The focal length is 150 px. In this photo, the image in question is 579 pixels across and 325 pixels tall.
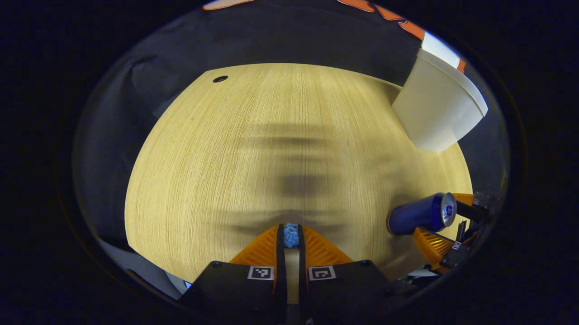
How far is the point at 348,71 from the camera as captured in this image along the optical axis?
301mm

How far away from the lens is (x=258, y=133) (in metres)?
0.190

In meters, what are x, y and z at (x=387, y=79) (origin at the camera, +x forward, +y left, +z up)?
(0.283, -0.294, 0.294)

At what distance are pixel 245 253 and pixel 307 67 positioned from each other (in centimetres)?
41.3

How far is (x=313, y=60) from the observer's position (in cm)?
28.8

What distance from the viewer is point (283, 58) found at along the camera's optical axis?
27.8 centimetres

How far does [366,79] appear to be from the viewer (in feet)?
0.941

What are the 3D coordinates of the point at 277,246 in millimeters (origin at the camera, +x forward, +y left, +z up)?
(90, 9, -67)

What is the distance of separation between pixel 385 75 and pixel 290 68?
0.922ft

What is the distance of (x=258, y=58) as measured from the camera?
276mm

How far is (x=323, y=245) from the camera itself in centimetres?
9.0

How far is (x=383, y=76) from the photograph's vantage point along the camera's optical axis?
280 mm

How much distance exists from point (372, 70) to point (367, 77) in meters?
0.035

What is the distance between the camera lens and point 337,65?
29.2 centimetres

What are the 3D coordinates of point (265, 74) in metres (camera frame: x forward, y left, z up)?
(0.262, 0.053, 0.233)
